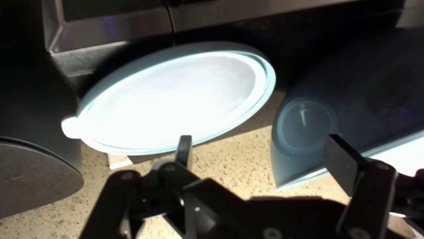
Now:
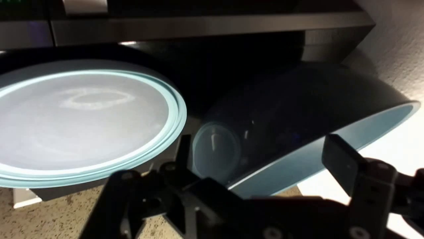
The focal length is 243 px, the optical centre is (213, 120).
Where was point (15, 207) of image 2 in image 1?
[111, 168]
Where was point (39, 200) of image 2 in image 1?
[130, 163]
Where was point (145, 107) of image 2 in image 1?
[235, 83]
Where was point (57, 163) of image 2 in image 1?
[154, 135]
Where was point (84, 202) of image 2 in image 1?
hidden
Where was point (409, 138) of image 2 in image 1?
out of view
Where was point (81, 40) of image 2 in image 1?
[194, 24]
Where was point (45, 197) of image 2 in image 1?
[134, 161]
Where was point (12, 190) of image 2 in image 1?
[106, 154]
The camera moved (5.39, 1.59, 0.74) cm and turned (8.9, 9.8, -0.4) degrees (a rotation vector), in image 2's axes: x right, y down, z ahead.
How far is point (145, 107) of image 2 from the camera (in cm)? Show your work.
In image 1: (235, 83)
Lens distortion: small
Corrected for the turn = (235, 83) rotated by (-8.9, -9.8, 0.4) degrees = (193, 121)
Parallax in x = 193 - 145 = 48 px
Pixels from centre = 193 - 213 = -20 px
Depth = (focal length * move right - pixels from centre * move ahead) / parallax = (243 * 5.39 - (-20) * 0.74) / 48 = (1309.77 - (-14.8)) / 48 = 1324.57 / 48 = 27.6 cm
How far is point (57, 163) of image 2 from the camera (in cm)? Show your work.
In image 1: (154, 135)
Lens distortion: small
Corrected for the turn = (154, 135) rotated by (-8.9, -9.8, 0.4) degrees = (105, 175)
Parallax in x = 105 - 57 = 48 px
Pixels from centre = 105 - 213 = -108 px
Depth = (focal length * move right - pixels from centre * move ahead) / parallax = (243 * 5.39 - (-108) * 0.74) / 48 = (1309.77 - (-79.92)) / 48 = 1389.69 / 48 = 29.0 cm
